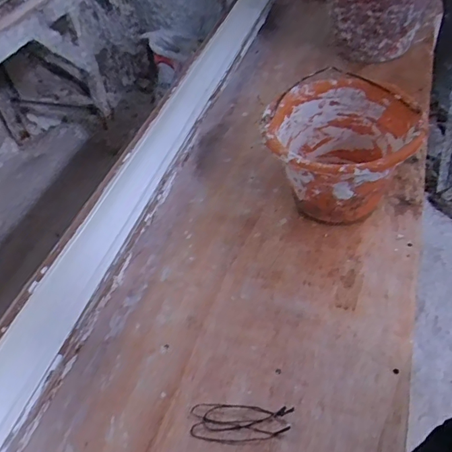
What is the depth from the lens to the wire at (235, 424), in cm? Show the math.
Opposite edges: (192, 423), (291, 427)
Real size across the view ≈ 12.6 cm
Size in the image = sqrt((291 - 192)^2 + (427 - 423)^2) = 99 px
Focal length ≈ 460 px
Depth = focal length * real size / size in the image = 460 * 12.6 / 99 = 58.5 cm
